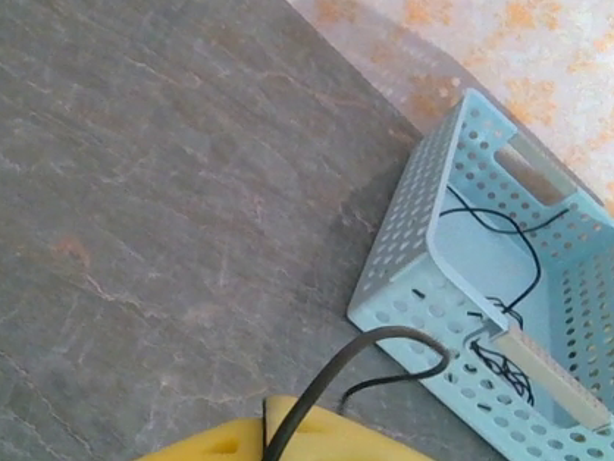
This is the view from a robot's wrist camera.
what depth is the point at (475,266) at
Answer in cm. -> Approx. 53 cm.
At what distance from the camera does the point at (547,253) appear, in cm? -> Approx. 60 cm.
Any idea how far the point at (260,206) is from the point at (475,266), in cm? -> Approx. 23 cm.
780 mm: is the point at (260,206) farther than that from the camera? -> No.
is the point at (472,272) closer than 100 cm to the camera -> Yes.
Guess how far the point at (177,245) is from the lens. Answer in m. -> Approx. 0.32 m.
